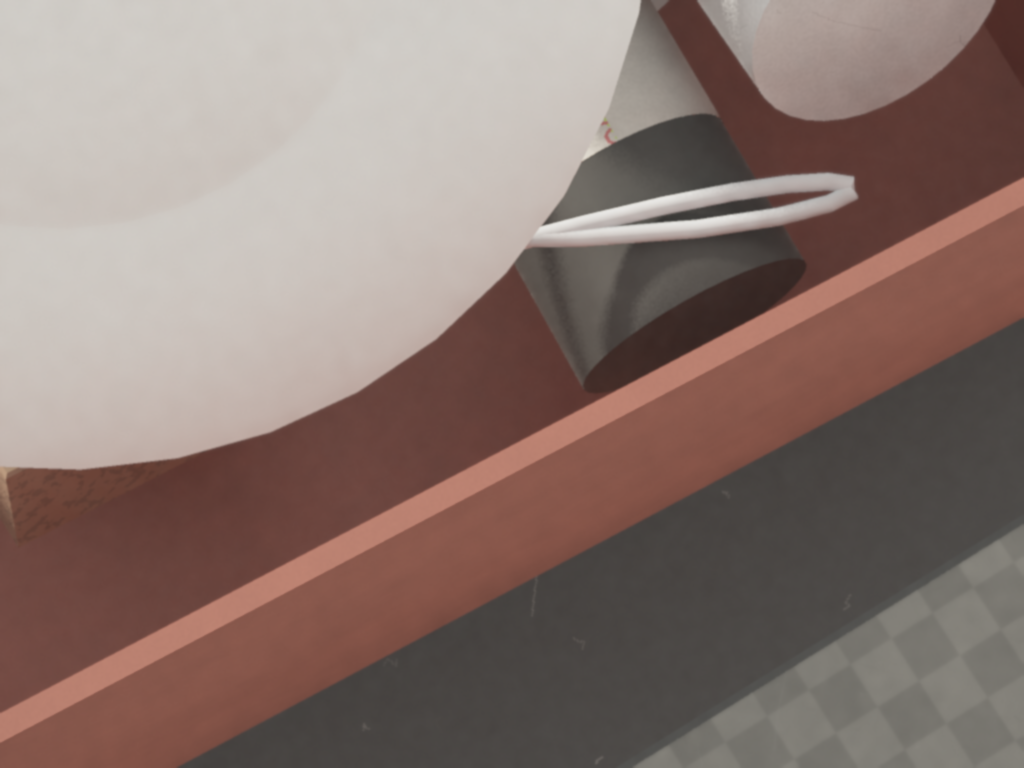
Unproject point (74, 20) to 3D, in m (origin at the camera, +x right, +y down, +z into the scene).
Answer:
(-0.089, -0.074, 0.430)

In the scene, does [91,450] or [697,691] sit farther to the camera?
[697,691]

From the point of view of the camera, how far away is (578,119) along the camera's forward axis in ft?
1.444

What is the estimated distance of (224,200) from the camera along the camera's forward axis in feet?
1.475

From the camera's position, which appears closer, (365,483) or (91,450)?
(91,450)

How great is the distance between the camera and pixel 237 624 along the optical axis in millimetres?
390

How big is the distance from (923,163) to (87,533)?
24.6 cm

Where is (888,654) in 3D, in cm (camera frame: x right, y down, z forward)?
(24.7, 17.7, 138.5)

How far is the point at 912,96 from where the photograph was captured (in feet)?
1.906

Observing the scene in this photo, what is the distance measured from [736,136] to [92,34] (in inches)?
8.19

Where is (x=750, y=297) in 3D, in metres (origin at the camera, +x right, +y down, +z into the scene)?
(0.056, -0.020, 0.498)

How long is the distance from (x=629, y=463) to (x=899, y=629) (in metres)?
0.975

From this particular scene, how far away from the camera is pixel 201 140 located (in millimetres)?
444

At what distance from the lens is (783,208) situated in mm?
472

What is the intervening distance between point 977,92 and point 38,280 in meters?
0.270

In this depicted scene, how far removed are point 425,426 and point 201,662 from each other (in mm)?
162

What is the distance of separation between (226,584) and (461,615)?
62mm

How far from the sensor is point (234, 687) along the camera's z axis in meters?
0.464

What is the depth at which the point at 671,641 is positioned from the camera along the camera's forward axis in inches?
21.72

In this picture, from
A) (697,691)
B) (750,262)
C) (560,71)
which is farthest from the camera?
(697,691)

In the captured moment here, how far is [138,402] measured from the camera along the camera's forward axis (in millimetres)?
457

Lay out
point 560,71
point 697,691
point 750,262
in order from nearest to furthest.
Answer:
point 560,71, point 750,262, point 697,691
